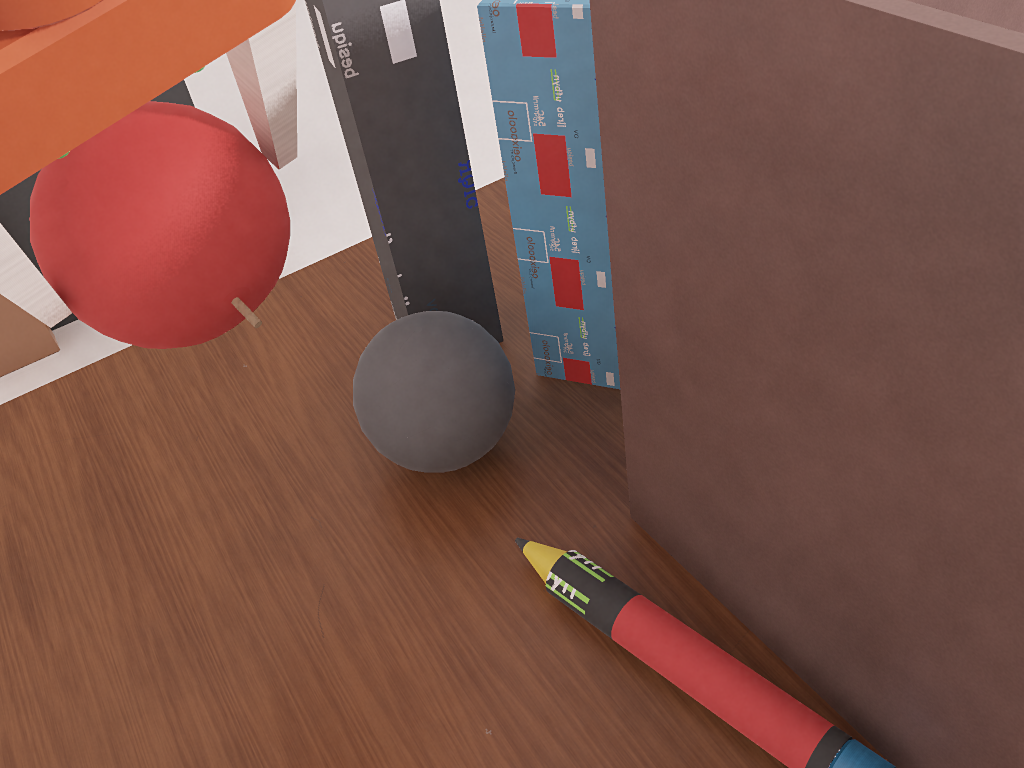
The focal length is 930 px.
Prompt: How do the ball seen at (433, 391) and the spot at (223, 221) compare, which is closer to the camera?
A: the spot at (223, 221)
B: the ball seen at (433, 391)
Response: A

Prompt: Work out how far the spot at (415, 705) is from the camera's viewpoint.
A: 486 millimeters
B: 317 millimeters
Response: B

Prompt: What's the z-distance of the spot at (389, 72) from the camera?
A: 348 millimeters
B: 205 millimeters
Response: A

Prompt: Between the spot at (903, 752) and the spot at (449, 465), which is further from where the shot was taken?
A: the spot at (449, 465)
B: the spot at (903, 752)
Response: A

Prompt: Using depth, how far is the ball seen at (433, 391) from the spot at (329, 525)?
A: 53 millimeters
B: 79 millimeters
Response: B

